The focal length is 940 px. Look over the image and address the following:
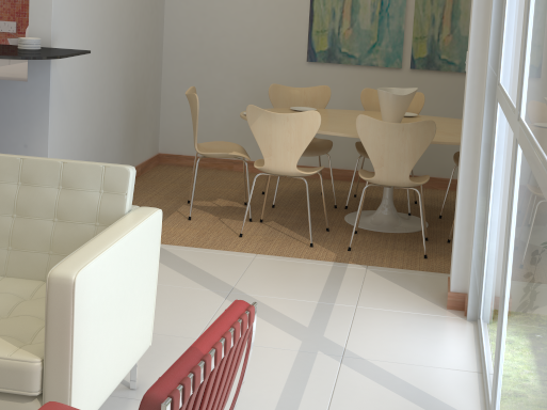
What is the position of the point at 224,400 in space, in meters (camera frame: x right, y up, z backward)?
(-0.14, -0.55, -2.78)

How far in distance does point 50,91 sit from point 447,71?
11.6 feet

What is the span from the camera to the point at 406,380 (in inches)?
169

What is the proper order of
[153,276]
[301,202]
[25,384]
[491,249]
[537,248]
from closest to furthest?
[537,248] → [25,384] → [153,276] → [491,249] → [301,202]

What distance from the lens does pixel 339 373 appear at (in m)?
4.34

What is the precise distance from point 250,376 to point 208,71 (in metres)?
4.58

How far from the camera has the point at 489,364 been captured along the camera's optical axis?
164 inches

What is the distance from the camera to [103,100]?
7.06 metres

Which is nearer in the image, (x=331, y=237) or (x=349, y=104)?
(x=331, y=237)

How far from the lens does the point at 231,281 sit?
5.50 metres

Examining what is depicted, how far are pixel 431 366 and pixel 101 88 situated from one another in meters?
3.60

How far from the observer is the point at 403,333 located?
15.9 feet

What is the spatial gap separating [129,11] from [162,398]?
568cm

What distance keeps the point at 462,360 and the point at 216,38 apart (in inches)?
180

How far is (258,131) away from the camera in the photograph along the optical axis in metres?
6.24

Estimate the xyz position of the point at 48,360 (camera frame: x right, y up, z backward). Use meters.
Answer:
(-0.74, -0.50, -3.20)

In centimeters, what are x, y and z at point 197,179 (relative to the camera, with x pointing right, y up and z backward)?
(-64, 22, -809)

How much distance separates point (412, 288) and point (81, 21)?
289cm

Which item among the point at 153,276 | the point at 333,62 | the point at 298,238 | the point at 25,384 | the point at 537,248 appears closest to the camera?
the point at 537,248

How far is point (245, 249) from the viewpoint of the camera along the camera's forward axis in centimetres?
616

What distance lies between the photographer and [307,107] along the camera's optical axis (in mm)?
7428

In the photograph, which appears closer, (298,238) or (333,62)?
(298,238)

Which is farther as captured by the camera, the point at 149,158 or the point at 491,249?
the point at 149,158
